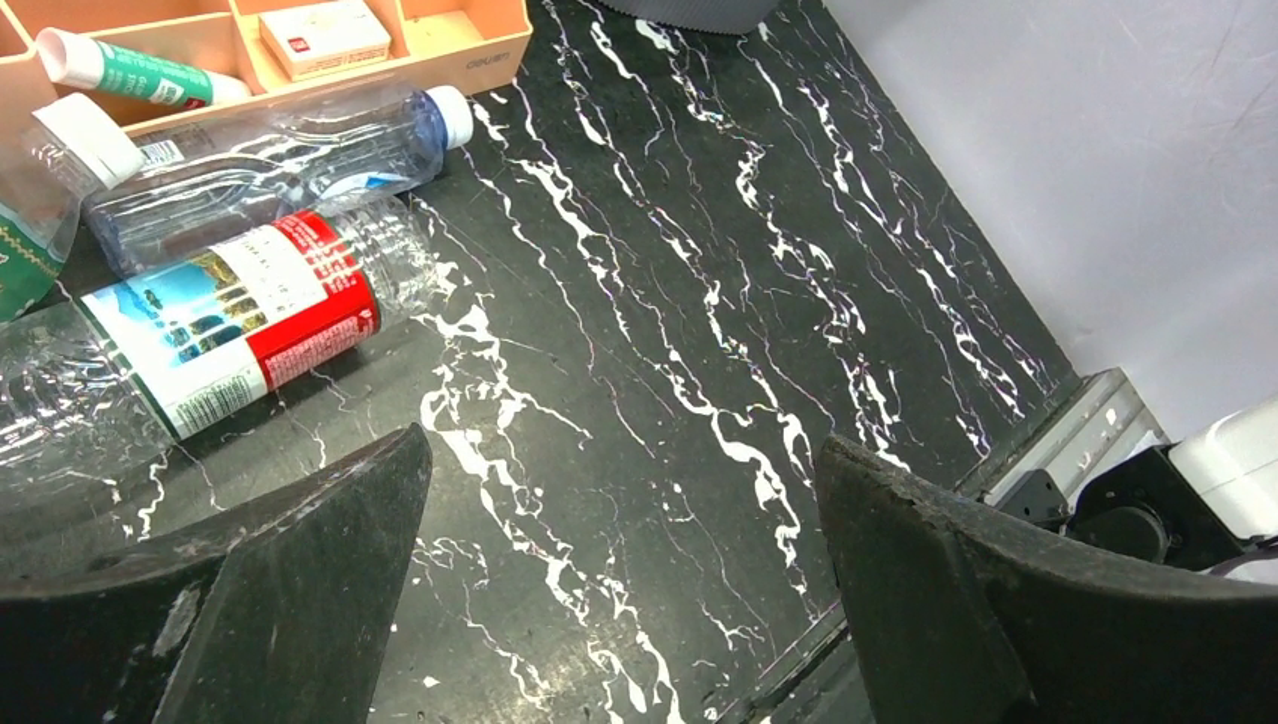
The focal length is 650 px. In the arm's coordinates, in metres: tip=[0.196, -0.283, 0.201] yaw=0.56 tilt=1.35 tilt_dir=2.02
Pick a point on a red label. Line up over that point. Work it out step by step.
Red label: pixel (308, 338)
Going straight down, the gripper lands at: (445, 567)
Offset right in the picture ≈ -0.076 m
Offset up in the picture ≈ 0.077 m
Picture right, in the arm's axes = (cos(yaw), sin(yaw)) = (cos(0.56), sin(0.56)) = (0.847, 0.531)
Picture up, in the arm's axes = (-sin(yaw), cos(yaw)) = (-0.531, 0.847)
Move = offset right × picture right + offset up × picture up = -0.076 × (0.847, 0.531) + 0.077 × (-0.531, 0.847) = (-0.105, 0.025) m
New position = tip + move = (0.196, -0.283) + (-0.105, 0.025) = (0.091, -0.258) m
Distance to move = √((-0.105)² + 0.025²) = 0.108 m
Lined up already (within 0.02 m)? 0.108 ≥ 0.02, so no
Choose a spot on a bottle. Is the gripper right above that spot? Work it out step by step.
Bottle: pixel (139, 361)
Going straight down, the gripper lands at: (445, 567)
Offset right in the picture ≈ -0.125 m
Offset up in the picture ≈ 0.050 m
Picture right, in the arm's axes = (cos(yaw), sin(yaw)) = (cos(0.56), sin(0.56)) = (0.847, 0.531)
Picture up, in the arm's axes = (-sin(yaw), cos(yaw)) = (-0.531, 0.847)
Move = offset right × picture right + offset up × picture up = -0.125 × (0.847, 0.531) + 0.050 × (-0.531, 0.847) = (-0.132, -0.024) m
New position = tip + move = (0.196, -0.283) + (-0.132, -0.024) = (0.064, -0.307) m
Distance to move = √((-0.132)² + (-0.024)²) = 0.134 m
Lined up (within 0.02 m)? 0.134 ≥ 0.02, so no
